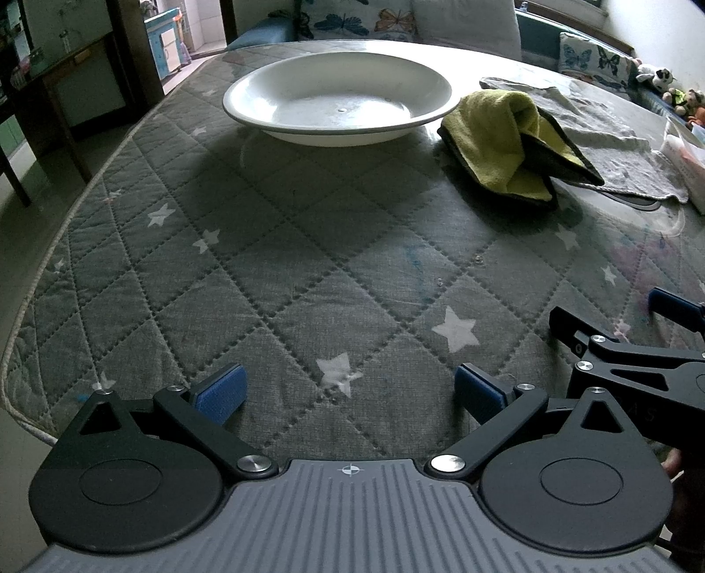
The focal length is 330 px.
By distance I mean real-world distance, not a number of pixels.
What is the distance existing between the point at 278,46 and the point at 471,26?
133.6 centimetres

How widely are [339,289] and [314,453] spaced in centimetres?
9.0

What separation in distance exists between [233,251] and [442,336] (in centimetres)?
13.7

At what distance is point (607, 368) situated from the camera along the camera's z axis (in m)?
0.099

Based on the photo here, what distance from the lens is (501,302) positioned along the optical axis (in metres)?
0.180

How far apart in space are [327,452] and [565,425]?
10.4 cm

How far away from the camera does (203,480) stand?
51mm

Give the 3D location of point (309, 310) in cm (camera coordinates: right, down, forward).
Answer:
(-2.3, 1.1, 17.8)

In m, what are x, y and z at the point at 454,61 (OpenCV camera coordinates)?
(0.174, -0.383, 0.437)

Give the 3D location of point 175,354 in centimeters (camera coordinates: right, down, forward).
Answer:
(-9.7, 3.6, 16.1)

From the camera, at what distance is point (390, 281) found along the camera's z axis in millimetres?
188

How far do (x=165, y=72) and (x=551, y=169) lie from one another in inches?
129.92

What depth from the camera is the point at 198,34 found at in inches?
106.25

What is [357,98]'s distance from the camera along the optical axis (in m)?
0.316

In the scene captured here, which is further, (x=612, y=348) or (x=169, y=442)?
(x=612, y=348)

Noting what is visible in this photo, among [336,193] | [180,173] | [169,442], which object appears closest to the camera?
[169,442]

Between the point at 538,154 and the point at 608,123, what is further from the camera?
the point at 608,123

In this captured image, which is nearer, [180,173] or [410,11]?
[180,173]

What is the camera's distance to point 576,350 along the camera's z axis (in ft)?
0.432

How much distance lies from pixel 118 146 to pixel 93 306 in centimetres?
25.1

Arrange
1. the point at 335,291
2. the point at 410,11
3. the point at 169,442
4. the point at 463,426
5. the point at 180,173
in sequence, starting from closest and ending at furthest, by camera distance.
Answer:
the point at 169,442 → the point at 463,426 → the point at 335,291 → the point at 180,173 → the point at 410,11

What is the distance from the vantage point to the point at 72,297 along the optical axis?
18.2cm

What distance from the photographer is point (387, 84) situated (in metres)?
0.318
